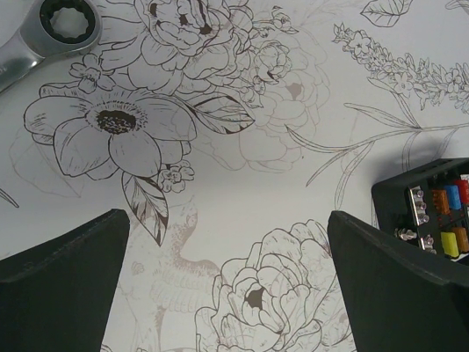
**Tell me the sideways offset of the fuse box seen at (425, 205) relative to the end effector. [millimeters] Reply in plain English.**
Should be 156 millimetres to the right.

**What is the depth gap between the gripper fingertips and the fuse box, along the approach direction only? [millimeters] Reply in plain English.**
Still 69 millimetres.

